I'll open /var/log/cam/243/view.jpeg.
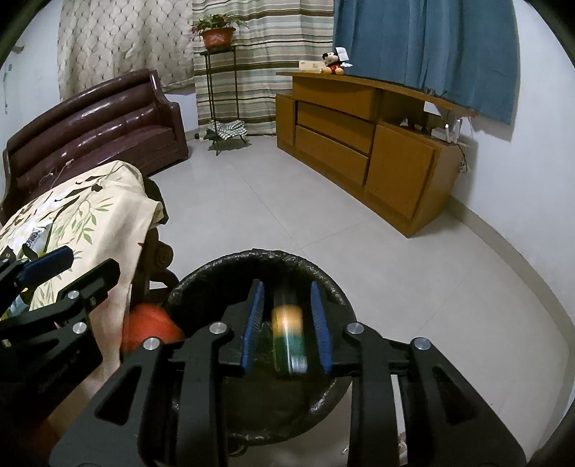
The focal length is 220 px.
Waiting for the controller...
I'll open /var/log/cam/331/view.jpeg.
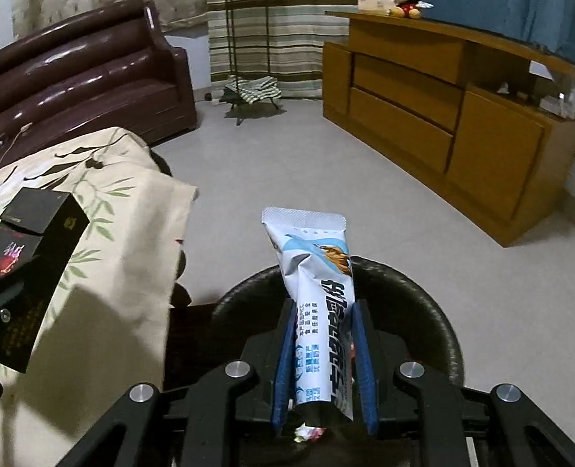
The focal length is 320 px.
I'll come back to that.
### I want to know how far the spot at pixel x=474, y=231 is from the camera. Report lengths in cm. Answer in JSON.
{"result_cm": 103}

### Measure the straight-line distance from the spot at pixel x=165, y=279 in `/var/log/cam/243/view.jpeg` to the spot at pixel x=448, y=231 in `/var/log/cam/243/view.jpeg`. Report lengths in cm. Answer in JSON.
{"result_cm": 141}

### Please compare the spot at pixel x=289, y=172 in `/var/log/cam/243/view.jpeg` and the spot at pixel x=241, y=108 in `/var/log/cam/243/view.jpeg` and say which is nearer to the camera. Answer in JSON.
{"result": "spot at pixel x=289, y=172 in `/var/log/cam/243/view.jpeg`"}

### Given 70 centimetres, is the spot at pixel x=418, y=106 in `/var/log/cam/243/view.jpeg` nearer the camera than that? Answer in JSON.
{"result": false}

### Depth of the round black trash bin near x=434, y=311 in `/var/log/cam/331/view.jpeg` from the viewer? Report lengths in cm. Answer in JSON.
{"result_cm": 26}

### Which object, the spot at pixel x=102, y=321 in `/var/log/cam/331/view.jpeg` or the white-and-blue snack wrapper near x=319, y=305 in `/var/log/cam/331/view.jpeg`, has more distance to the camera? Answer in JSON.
{"result": "spot at pixel x=102, y=321 in `/var/log/cam/331/view.jpeg`"}

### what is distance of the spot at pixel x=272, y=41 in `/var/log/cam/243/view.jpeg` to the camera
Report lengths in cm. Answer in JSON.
{"result_cm": 143}

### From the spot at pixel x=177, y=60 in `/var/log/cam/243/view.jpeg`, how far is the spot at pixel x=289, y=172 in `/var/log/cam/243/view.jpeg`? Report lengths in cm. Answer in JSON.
{"result_cm": 176}

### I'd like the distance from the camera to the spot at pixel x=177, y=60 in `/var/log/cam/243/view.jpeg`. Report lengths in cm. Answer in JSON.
{"result_cm": 153}

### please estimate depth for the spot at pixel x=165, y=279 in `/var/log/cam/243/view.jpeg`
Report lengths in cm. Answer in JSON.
{"result_cm": 65}

